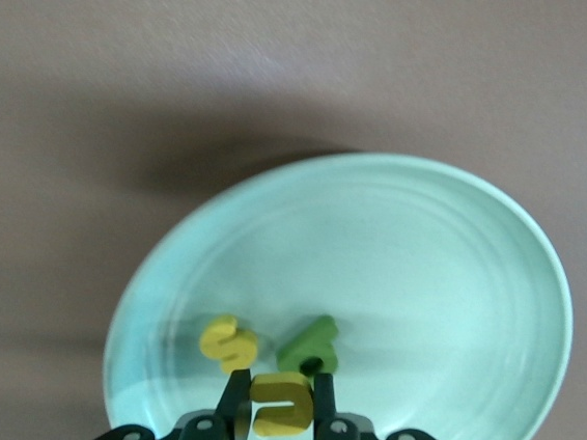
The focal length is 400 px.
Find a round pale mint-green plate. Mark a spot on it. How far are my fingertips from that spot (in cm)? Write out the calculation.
Where the fingertips would meet: pixel (284, 396), depth ≈ 16.4 cm
Round pale mint-green plate: pixel (440, 280), depth ≈ 18.1 cm
Forward = object depth − fingertip depth = 18.1 − 16.4 = 1.7 cm
Right of the fingertips ≈ 6.9 cm
Down from the fingertips ≈ -4.6 cm
Distance = √(forward² + right² + down²) = √(1.7² + 6.9² + (-4.6)²) = 8.5 cm
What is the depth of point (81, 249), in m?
0.16
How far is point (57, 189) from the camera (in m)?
0.15
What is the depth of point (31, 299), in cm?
16.4
